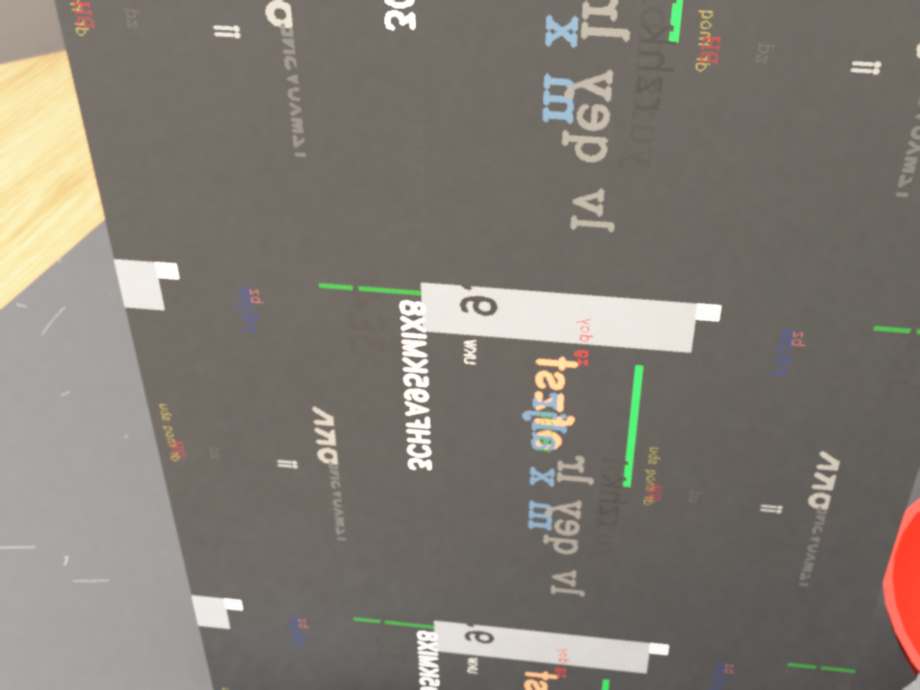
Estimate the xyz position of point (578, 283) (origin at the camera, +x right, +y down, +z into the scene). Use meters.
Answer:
(0.027, -0.014, 0.301)

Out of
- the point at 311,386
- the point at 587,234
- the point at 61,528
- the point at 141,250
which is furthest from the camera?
the point at 61,528

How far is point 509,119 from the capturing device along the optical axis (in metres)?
0.28

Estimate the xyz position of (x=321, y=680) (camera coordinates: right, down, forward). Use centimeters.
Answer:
(-4.4, 10.7, 42.0)

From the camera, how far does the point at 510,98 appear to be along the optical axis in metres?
0.27

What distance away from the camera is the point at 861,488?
332 mm

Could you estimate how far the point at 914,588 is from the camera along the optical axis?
447 mm

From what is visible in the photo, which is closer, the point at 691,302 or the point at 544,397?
the point at 691,302

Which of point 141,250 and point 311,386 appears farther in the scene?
point 311,386

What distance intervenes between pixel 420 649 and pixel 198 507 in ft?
0.27

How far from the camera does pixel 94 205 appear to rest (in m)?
2.30

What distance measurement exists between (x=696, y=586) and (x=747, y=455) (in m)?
0.05

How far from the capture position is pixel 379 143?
28.3 cm

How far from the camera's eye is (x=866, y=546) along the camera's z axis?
0.34 metres

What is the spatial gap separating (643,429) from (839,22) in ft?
0.38

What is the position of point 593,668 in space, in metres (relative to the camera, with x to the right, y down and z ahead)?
(0.040, 0.097, 0.396)

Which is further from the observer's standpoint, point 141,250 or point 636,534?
point 636,534

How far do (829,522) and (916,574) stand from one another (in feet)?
0.42

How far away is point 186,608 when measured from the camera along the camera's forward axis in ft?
1.54

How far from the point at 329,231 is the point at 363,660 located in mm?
164

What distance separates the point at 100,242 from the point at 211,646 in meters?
0.28

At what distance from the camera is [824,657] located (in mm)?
378

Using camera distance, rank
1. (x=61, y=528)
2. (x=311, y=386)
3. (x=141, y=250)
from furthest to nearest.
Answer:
1. (x=61, y=528)
2. (x=311, y=386)
3. (x=141, y=250)
